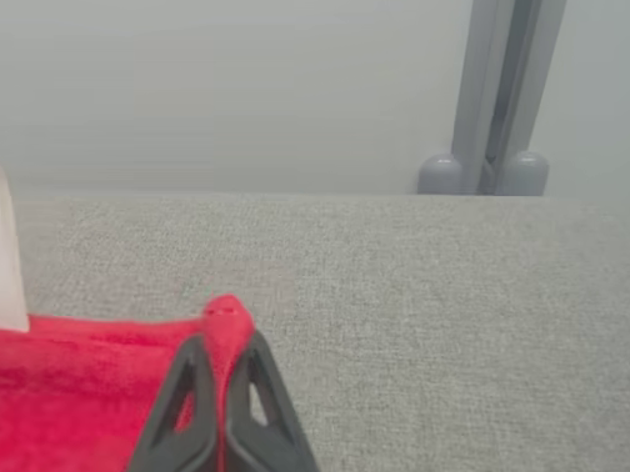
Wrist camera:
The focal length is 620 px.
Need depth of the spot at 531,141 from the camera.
56.8 centimetres.
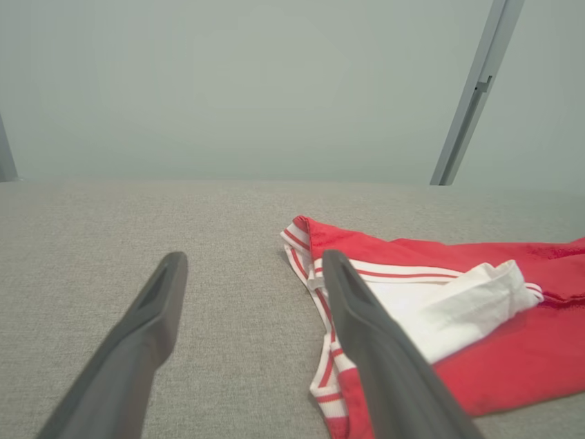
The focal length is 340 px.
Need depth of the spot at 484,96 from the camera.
79.3 centimetres.
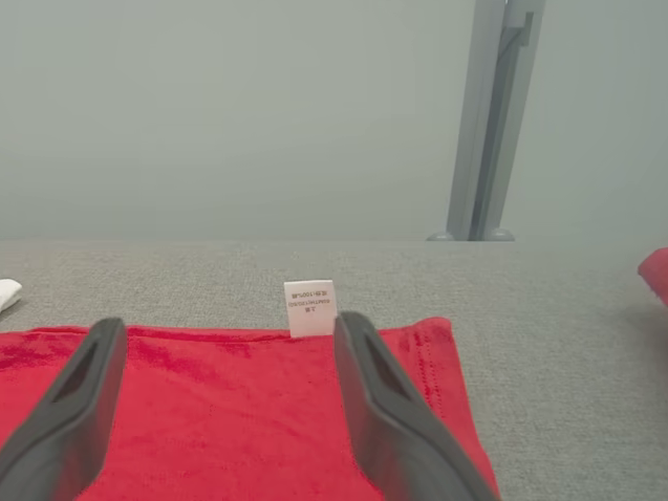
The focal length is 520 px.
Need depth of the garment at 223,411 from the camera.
23.5 centimetres.
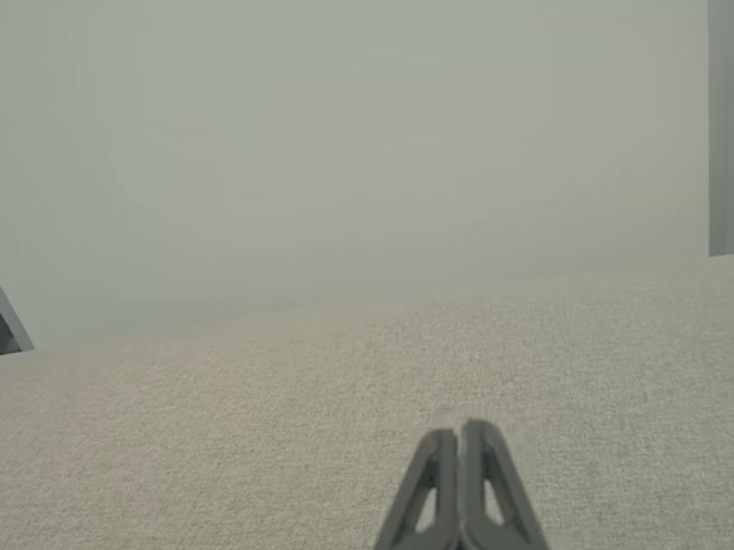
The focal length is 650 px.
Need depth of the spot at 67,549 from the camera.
31.7 centimetres.
